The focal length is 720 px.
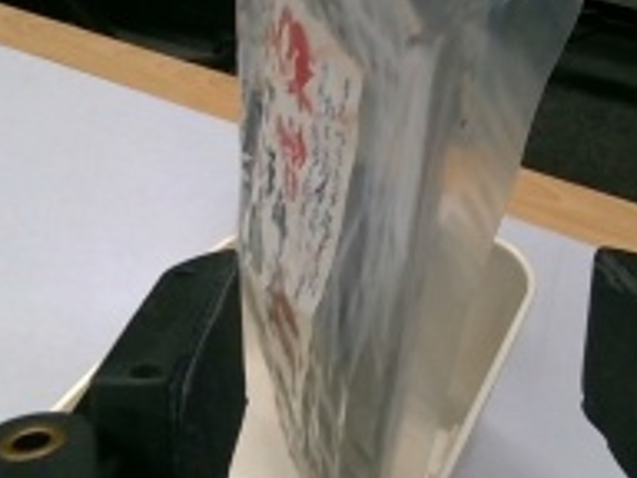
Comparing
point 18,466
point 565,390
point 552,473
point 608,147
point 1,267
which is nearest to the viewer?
point 18,466

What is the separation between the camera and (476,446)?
1.047 ft

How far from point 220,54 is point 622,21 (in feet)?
3.686

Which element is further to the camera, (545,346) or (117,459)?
(545,346)

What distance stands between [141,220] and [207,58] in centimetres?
143.6

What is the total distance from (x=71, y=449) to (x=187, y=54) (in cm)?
181.6

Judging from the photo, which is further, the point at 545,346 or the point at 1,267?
the point at 1,267

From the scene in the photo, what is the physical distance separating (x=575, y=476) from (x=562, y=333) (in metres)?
0.081

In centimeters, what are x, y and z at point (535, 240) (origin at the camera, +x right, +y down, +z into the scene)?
(12.8, 0.1, 41.7)

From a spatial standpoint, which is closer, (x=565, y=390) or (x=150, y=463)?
(x=150, y=463)

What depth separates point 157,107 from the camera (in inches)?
20.10

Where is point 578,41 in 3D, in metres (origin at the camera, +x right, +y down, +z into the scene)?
(0.725, -0.548, 1.975)

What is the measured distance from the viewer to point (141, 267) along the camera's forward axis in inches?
15.73

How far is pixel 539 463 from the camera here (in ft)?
1.027

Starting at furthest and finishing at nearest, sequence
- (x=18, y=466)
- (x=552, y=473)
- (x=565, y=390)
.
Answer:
(x=565, y=390), (x=552, y=473), (x=18, y=466)

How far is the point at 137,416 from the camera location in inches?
2.74

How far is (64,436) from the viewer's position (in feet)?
0.220

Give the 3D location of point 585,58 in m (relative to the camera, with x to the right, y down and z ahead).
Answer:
(0.722, -0.487, 1.916)

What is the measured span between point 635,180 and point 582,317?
1.301 metres

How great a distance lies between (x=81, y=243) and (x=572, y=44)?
1842mm

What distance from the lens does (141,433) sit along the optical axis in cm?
7.0

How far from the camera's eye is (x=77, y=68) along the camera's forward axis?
0.571 m

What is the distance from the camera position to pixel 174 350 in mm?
76
